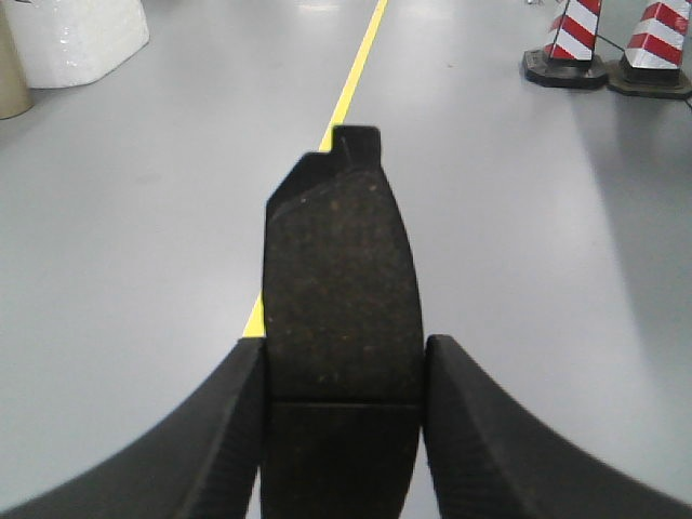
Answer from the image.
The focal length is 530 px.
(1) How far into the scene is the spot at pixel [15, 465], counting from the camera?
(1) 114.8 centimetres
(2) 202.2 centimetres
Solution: 1
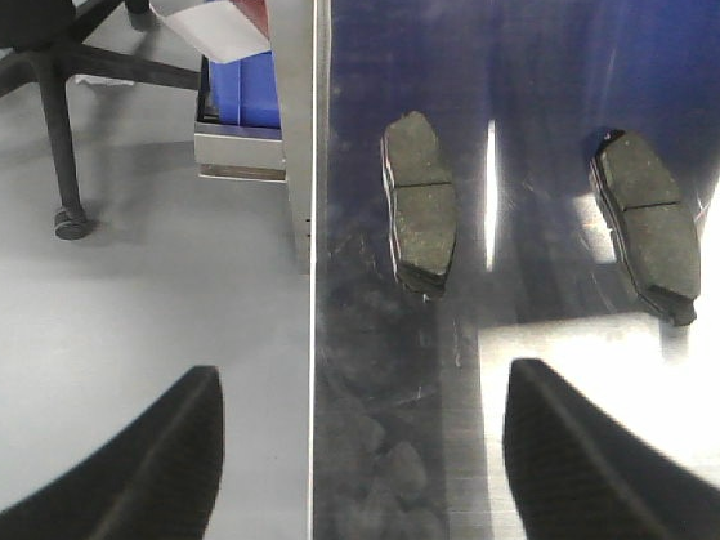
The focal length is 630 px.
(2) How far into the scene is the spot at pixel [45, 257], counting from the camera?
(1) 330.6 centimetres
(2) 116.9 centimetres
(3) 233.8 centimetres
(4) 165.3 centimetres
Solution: 2
